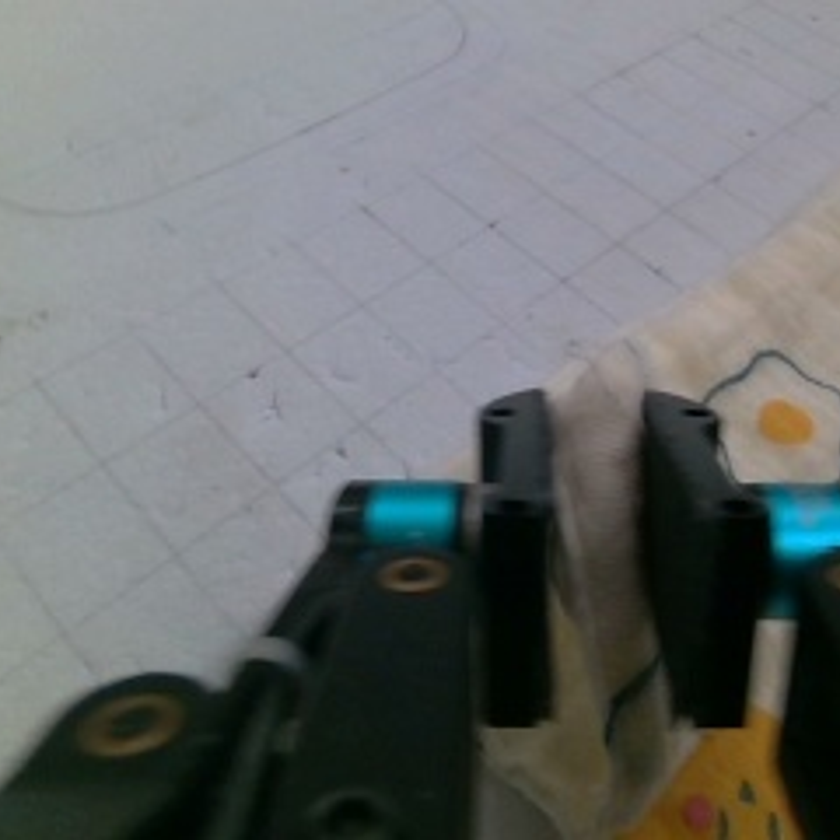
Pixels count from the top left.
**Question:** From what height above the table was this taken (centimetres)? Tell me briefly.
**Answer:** It's 12 cm up.

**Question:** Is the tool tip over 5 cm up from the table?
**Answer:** No

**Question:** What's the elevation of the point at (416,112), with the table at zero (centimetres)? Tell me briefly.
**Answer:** Its height is 0 cm.

